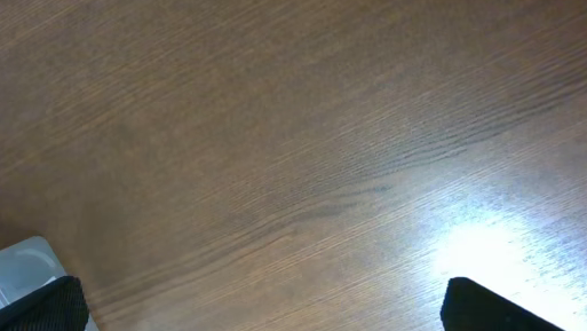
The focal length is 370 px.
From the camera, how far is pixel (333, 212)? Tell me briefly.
35.5 centimeters from the camera.
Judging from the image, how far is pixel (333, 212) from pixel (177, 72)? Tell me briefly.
They're about 19.3 centimeters apart.
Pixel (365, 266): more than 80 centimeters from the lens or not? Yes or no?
No
